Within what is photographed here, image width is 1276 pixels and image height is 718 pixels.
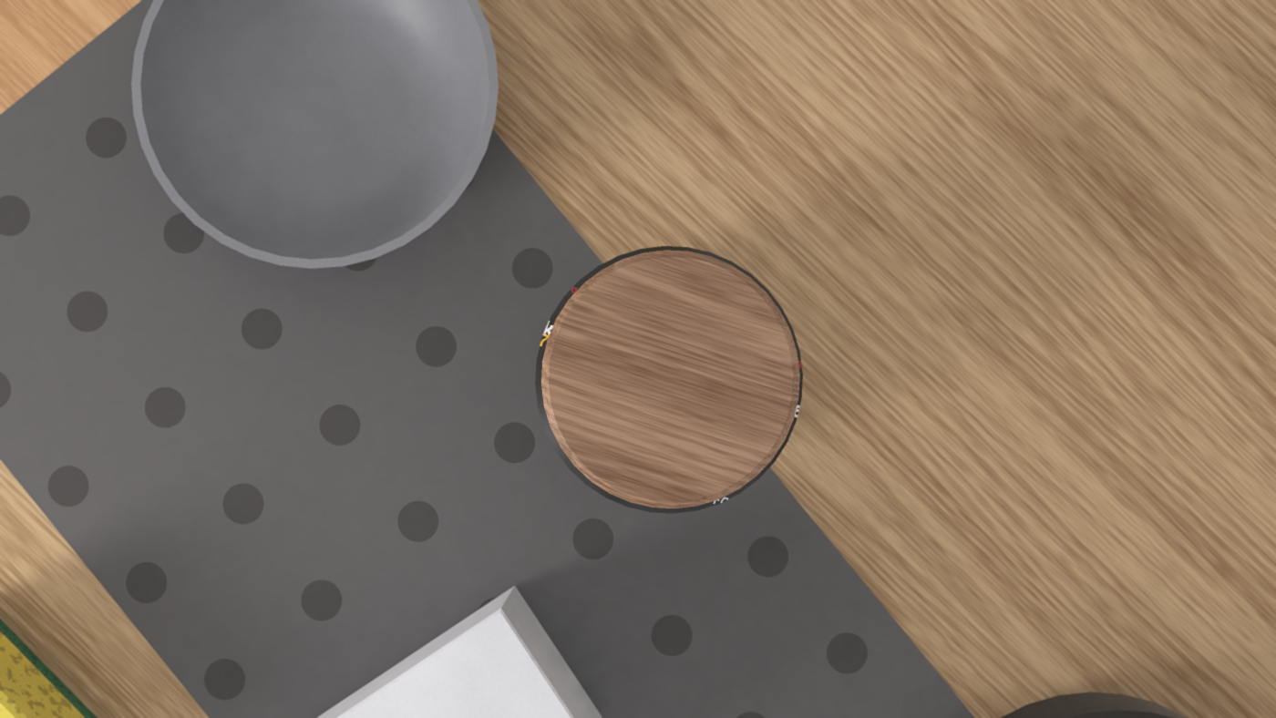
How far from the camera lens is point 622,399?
1.187ft

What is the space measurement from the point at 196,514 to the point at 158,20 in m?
0.17

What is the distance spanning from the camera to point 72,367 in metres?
0.49

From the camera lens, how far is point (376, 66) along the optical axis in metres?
0.49

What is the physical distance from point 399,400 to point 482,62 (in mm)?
120

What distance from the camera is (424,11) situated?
481 millimetres

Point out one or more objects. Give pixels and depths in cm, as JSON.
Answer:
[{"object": "jar", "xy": [669, 379], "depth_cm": 36.2}]

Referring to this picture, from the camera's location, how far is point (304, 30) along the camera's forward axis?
1.607 feet

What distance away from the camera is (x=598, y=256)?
1.618ft

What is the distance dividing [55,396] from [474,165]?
0.17m

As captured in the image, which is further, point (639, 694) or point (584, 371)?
point (639, 694)

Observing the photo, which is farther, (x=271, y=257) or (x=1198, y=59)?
(x=1198, y=59)

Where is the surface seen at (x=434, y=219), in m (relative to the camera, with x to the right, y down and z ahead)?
(-0.067, -0.046, 0.459)

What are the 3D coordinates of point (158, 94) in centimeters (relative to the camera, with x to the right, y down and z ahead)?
(-16.0, -8.8, 46.7)

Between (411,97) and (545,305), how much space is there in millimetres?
86

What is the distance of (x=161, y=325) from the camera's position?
19.36 inches

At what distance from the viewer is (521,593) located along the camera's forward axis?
0.49 metres
